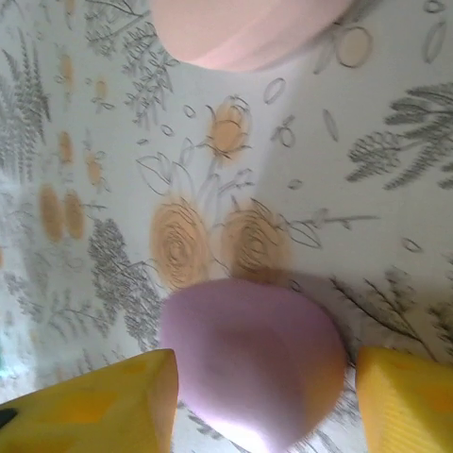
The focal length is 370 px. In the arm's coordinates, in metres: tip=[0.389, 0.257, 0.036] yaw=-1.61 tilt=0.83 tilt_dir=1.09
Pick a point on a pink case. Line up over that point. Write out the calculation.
Pink case: pixel (227, 35)
Where the gripper would land: (267, 366)
Error right in the picture ~ -0.004 m
Error up in the picture ~ 0.079 m
Picture right, in the arm's axes = (cos(yaw), sin(yaw)) = (cos(-1.61), sin(-1.61)) = (-0.039, -0.999)
Picture up, in the arm's axes = (-sin(yaw), cos(yaw)) = (0.999, -0.039)
Move = error right * picture right + error up * picture up = -0.004 * (-0.039, -0.999) + 0.079 * (0.999, -0.039) = (0.079, 0.001) m
Target = tip + move = (0.389, 0.257) + (0.079, 0.001) = (0.468, 0.258) m
Distance to move = sqrt(0.079**2 + 0.001**2) = 0.079 m
Lined up to begin with (within 0.02 m)? 0.079 >= 0.02, so no
